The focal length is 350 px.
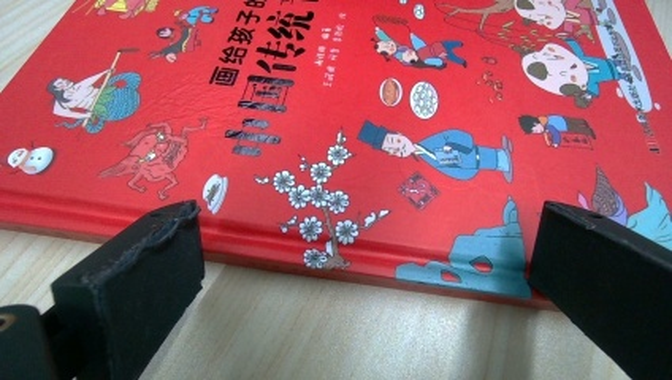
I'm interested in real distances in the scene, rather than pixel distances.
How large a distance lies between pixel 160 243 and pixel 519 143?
0.111m

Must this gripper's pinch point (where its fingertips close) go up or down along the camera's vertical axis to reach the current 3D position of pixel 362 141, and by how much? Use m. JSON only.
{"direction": "up", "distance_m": 0.024}

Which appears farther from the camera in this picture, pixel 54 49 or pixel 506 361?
pixel 54 49

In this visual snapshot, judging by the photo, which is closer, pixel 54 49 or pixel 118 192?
pixel 118 192

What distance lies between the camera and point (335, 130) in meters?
0.116

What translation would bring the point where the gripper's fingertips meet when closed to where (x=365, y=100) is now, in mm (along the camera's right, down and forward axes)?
(1, -40, 9)

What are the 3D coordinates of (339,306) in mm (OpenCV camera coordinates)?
(1, 34, 100)

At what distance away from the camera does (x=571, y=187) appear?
0.108 meters

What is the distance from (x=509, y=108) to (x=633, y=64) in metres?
0.060

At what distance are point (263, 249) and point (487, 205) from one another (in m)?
0.069

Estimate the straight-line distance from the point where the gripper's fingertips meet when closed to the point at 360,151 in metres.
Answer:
0.020

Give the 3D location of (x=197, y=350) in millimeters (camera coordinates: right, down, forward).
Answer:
(-38, 44, 94)

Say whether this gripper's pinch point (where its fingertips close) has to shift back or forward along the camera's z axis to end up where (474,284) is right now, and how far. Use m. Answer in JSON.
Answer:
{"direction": "back", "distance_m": 0.018}

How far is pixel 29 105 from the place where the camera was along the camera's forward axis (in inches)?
4.25

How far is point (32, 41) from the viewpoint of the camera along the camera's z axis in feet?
0.484

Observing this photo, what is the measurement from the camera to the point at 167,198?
0.309 ft

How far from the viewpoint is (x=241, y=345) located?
95 millimetres

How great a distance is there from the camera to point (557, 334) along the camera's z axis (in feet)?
0.322

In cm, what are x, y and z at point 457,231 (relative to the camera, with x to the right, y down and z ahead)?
(3.6, 1.2, 10.1)

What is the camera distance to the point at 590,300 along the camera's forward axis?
73 millimetres

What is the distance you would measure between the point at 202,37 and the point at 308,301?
0.357ft

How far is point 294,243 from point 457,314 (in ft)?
0.171

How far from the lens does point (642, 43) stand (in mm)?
141

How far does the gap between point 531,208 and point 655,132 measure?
0.060m

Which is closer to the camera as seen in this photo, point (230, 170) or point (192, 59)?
point (230, 170)
